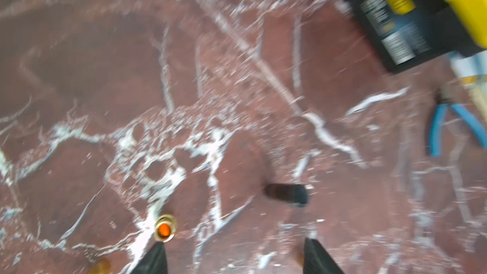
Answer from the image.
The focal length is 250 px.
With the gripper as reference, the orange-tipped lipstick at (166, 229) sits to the left.
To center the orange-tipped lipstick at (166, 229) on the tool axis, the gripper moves 63 millimeters left and 100 millimeters down.
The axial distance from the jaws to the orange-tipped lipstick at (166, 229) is 89 millimeters.
